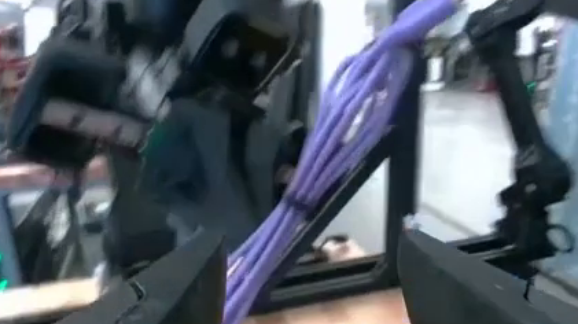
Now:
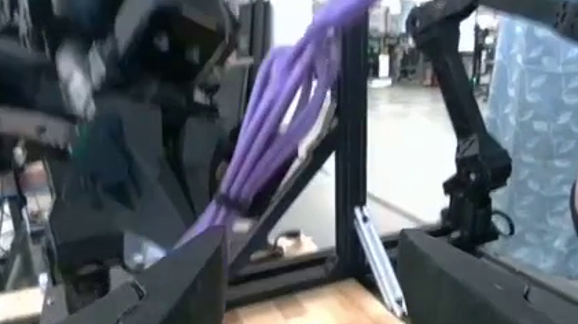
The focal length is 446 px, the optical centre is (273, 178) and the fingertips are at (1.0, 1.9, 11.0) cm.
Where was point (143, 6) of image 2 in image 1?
[215, 14]
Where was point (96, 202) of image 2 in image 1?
[164, 199]
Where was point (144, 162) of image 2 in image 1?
[212, 163]
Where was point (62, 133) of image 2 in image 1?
[136, 134]
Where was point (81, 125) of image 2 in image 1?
[153, 126]
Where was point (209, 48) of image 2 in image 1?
[275, 55]
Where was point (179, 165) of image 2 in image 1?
[244, 167]
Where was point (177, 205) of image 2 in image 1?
[243, 204]
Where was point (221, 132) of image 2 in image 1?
[281, 135]
